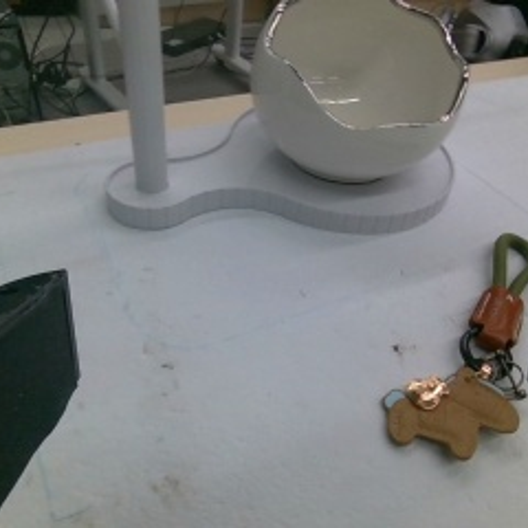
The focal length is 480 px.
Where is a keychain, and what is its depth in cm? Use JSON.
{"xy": [438, 410], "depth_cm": 21.2}
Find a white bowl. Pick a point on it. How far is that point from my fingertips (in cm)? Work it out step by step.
Where the fingertips would meet: pixel (296, 295), depth ≈ 11.4 cm
White bowl: pixel (359, 71), depth ≈ 34.9 cm
Ahead = object depth − fingertip depth = 34.9 − 11.4 = 23.5 cm
Right of the fingertips ≈ 6.7 cm
Down from the fingertips ≈ -14.9 cm
Straight-line distance = √(ahead² + right² + down²) = √(23.5² + 6.7² + (-14.9)²) = 28.6 cm
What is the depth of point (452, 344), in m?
0.247
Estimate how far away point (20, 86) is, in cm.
148.9
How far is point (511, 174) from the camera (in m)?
0.375
